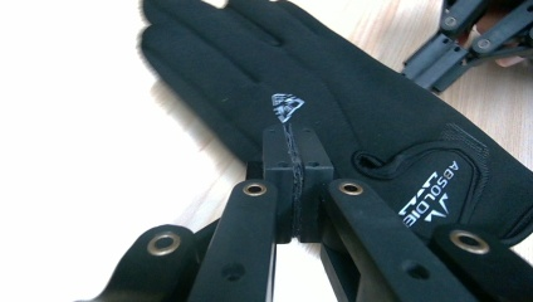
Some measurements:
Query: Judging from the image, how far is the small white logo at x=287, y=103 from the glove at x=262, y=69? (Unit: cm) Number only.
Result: 2
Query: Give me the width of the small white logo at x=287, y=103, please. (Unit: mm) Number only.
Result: 12
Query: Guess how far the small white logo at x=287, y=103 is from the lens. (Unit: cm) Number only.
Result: 12
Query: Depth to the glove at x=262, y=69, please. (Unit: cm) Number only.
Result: 13
